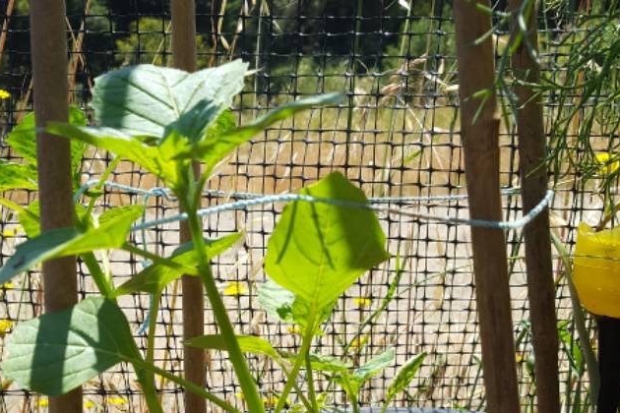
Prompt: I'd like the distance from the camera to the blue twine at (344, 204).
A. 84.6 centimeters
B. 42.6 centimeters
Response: A

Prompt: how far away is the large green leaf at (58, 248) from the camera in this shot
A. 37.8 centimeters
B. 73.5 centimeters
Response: B

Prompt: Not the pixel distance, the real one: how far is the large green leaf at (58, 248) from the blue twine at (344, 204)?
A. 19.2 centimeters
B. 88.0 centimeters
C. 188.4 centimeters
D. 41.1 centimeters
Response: A

